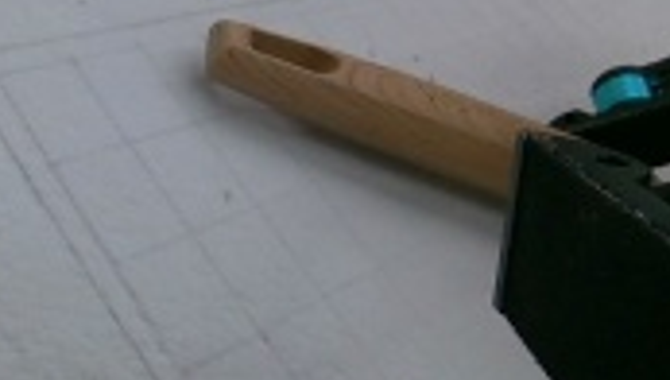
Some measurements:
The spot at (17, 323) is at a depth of 135 mm.
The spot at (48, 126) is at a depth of 164 mm.
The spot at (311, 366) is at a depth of 165 mm.
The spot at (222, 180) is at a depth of 183 mm.
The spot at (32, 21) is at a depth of 178 mm.
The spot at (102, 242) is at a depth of 155 mm.
